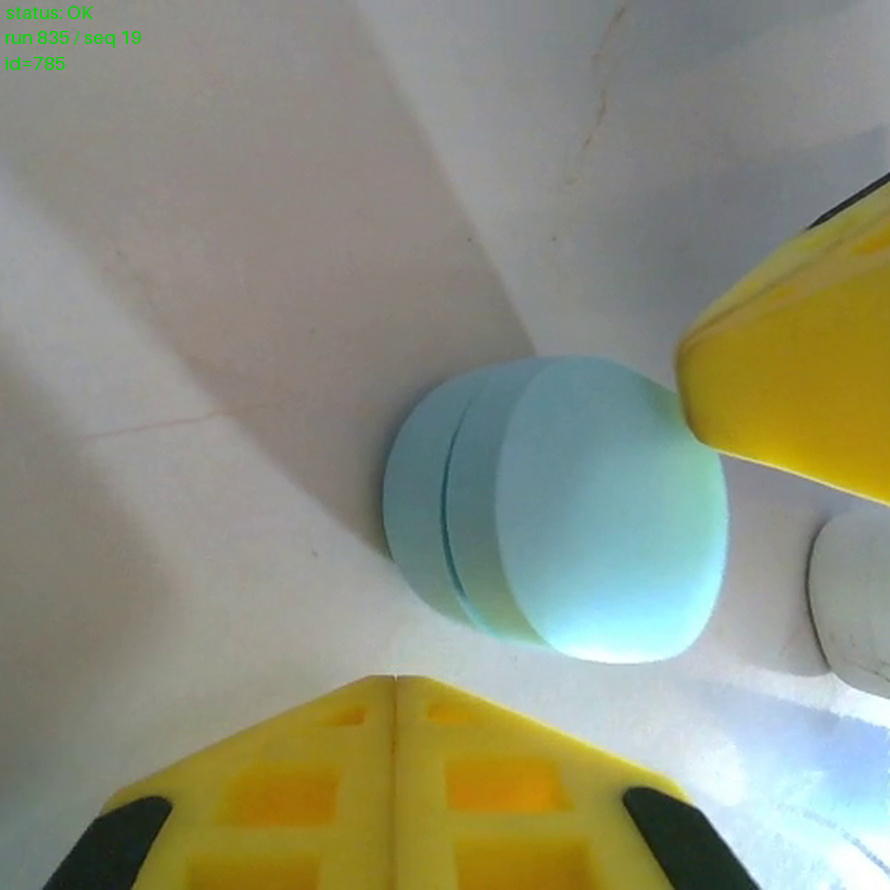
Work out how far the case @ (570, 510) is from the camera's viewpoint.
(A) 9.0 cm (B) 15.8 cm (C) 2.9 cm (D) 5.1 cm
(A) 9.0 cm
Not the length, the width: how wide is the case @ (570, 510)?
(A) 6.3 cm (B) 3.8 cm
(B) 3.8 cm
